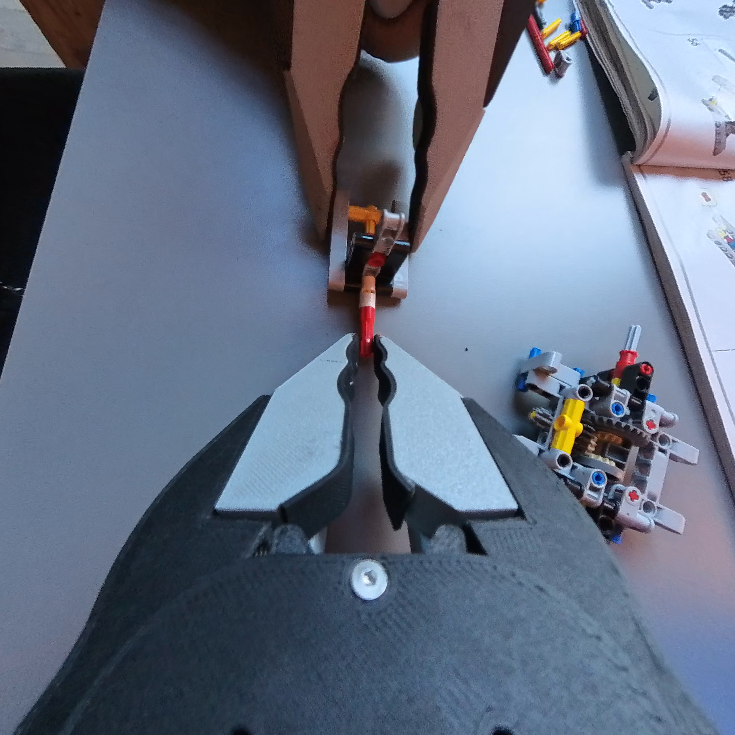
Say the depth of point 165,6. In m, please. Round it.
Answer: Point 165,6 sits about 0.19 meters away.
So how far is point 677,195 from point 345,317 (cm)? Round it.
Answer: My estimate is 24 centimeters.
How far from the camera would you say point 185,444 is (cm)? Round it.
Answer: Point 185,444 sits about 13 centimeters away.
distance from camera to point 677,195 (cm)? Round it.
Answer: The camera is 20 centimeters from point 677,195.
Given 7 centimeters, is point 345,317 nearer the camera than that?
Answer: no
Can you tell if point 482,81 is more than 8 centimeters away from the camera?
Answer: yes
